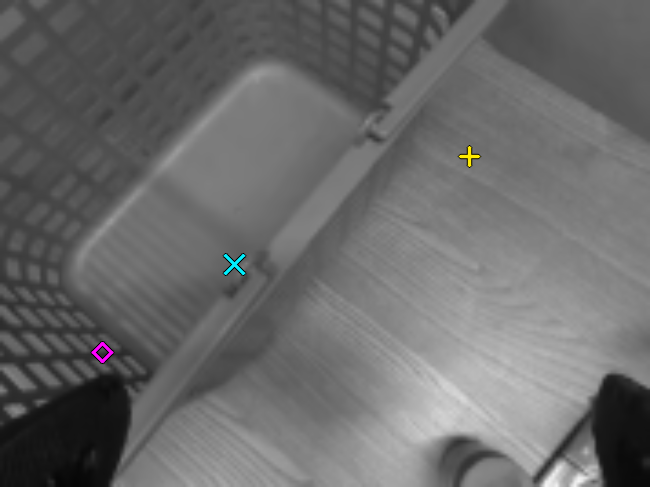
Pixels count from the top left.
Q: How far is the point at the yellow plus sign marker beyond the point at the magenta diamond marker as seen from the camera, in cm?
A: 8.6 cm
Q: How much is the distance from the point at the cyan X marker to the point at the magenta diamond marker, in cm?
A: 15.2 cm
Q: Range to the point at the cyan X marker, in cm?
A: 49.1 cm
